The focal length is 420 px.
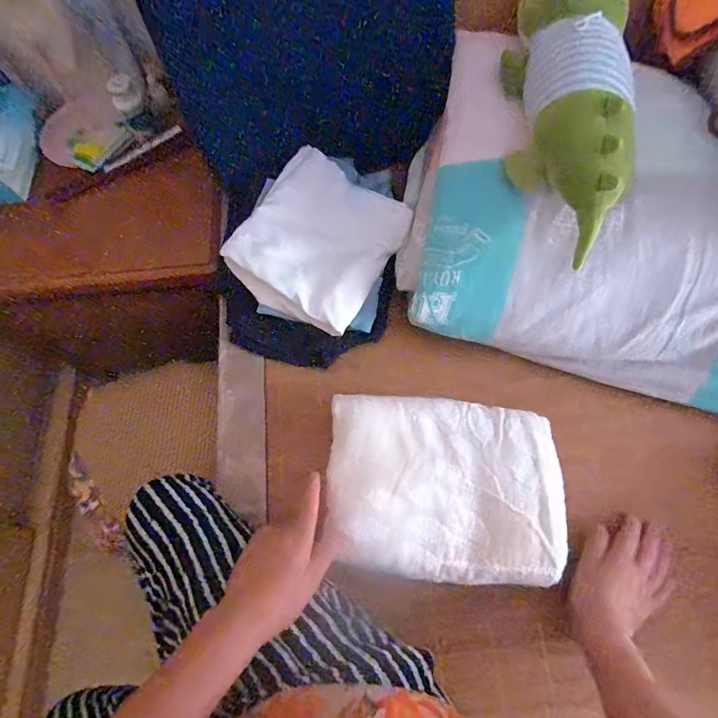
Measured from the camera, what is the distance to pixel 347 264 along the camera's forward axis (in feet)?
1.919

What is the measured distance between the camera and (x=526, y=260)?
1.726 feet

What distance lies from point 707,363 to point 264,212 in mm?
621

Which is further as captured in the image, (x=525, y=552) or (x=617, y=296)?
(x=617, y=296)

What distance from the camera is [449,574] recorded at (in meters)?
0.458

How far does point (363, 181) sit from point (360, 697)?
2.156 feet

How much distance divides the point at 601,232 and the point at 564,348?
149 mm

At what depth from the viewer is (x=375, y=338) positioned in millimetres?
628

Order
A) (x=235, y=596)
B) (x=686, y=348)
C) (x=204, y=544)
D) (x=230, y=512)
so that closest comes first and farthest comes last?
(x=235, y=596) → (x=204, y=544) → (x=230, y=512) → (x=686, y=348)

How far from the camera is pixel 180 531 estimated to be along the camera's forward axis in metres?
0.446

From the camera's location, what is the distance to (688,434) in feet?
1.830

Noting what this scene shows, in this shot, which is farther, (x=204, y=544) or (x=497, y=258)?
(x=497, y=258)

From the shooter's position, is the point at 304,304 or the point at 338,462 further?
the point at 304,304

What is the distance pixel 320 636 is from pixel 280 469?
0.217 meters

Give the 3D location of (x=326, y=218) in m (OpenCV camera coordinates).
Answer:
(-0.046, -0.202, 0.600)

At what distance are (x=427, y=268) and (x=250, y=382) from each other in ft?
0.944

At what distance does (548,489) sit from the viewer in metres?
0.474

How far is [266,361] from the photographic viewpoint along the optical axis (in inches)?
23.47

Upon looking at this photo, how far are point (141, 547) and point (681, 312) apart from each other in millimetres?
692

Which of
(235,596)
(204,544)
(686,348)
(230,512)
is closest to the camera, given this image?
(235,596)

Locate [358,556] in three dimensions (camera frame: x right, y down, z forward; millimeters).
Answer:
(-1, 208, 442)

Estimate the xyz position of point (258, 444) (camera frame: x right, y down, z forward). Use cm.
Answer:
(-13.7, 11.6, 56.7)

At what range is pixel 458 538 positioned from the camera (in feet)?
1.527
